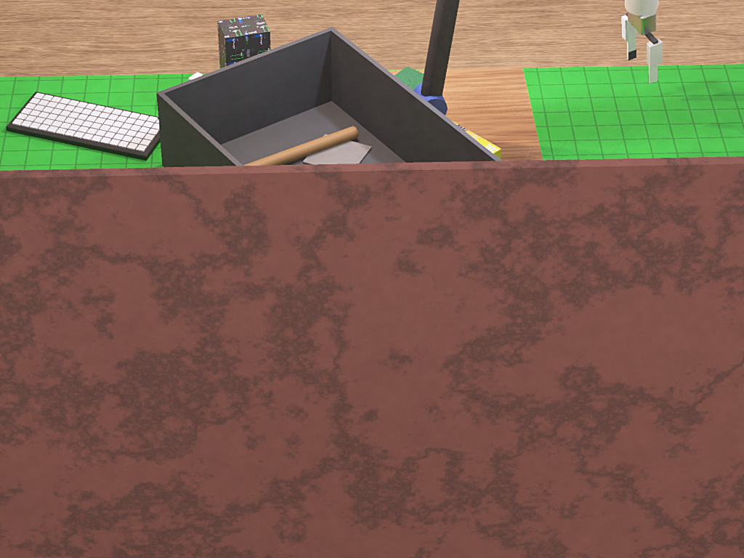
the keyboard at pixel (88, 126) depth from viewpoint ... 12.8 feet.
far object the spot at pixel (325, 46) vs the spot at pixel (214, 57) ... The spot at pixel (214, 57).
the spot at pixel (605, 107) camera depth ... 13.1 feet.
the spot at pixel (121, 508) distance from lens ... 11.7 feet.
the spot at pixel (124, 140) depth estimate ... 12.7 feet.
